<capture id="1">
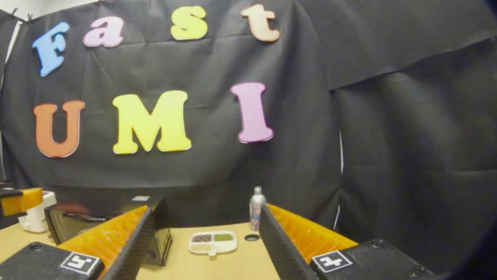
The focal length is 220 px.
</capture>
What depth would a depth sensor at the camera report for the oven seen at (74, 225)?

40.6 centimeters.

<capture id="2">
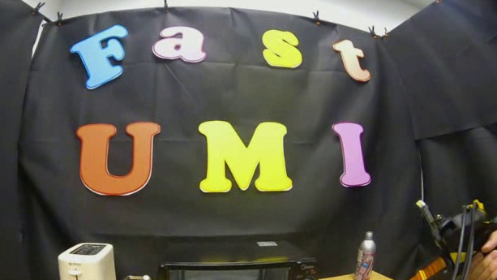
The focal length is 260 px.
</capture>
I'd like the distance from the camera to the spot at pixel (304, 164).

95.3 centimeters.

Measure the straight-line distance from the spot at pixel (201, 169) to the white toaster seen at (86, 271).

52.7 centimeters.

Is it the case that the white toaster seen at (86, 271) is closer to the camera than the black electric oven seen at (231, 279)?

Yep.

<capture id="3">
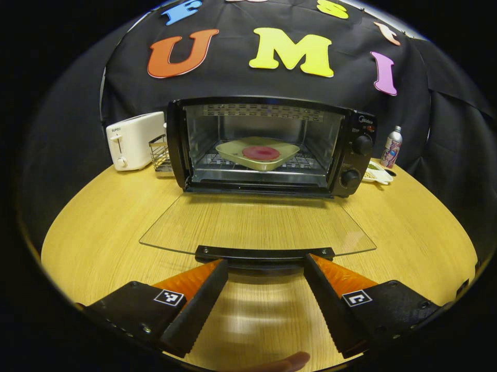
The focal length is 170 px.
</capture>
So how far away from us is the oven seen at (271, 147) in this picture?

34.1 centimeters.

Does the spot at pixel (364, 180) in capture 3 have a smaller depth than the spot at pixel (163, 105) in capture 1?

Yep.

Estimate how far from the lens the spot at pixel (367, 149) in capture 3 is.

20.0 centimeters.

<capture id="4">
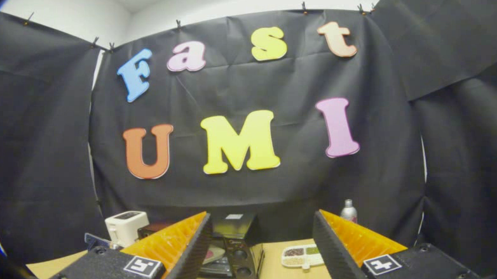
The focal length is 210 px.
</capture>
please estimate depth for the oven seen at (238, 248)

44.9 centimeters.

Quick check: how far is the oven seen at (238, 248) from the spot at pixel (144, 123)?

84.5 centimeters.

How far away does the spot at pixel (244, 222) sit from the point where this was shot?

56.1 centimeters.

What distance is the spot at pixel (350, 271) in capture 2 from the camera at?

86.4 centimeters.

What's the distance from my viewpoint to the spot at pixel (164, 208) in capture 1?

64.5 centimeters.

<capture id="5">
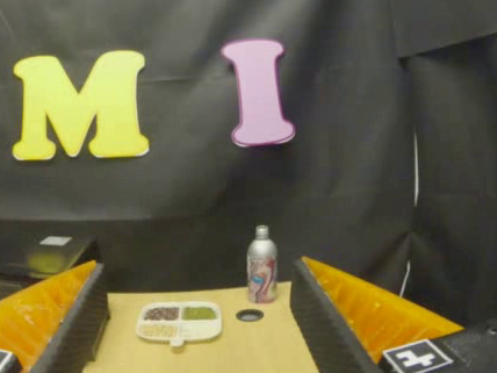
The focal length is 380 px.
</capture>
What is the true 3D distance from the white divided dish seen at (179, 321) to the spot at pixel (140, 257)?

26.9 centimeters.

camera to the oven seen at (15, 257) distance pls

51.8 centimeters.

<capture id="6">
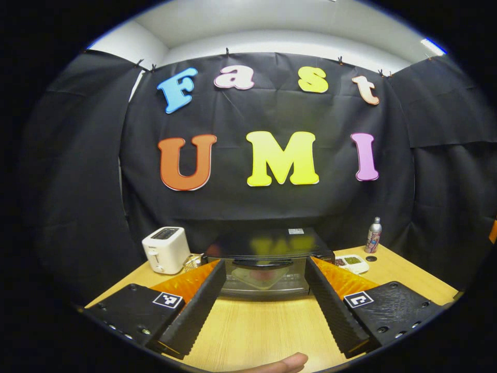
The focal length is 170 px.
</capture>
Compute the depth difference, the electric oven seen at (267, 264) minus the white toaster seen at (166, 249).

-15.7 centimeters.

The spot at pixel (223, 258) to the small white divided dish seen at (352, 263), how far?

46.7 centimeters.

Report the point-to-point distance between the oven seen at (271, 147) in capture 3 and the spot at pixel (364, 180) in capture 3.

25.0 centimeters.

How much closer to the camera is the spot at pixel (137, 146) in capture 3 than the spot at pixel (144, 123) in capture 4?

62.4 centimeters.

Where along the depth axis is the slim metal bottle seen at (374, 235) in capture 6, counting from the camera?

47.8 centimeters.

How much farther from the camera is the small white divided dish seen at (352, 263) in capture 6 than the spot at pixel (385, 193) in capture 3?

15.7 centimeters.

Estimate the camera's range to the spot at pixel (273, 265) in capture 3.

14.4 centimeters.

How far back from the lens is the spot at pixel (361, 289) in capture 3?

6.5 centimeters.

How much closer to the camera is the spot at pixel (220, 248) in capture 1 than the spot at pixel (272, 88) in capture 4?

32.0 centimeters.

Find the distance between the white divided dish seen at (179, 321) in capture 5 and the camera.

67.6 centimeters.

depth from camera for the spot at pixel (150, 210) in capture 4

90.4 centimeters.

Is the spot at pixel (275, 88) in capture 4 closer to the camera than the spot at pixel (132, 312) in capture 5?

Nope.

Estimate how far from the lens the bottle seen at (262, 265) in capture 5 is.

75.2 centimeters.

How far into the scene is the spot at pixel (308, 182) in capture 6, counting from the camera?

71.0 centimeters.

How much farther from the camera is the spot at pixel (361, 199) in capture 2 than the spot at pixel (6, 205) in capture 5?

14.9 centimeters.

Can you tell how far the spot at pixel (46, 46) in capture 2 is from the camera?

81.4 centimeters.

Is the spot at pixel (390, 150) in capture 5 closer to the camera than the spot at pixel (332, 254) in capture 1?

Nope.

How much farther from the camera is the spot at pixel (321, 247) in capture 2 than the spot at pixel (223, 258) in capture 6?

52.6 centimeters.

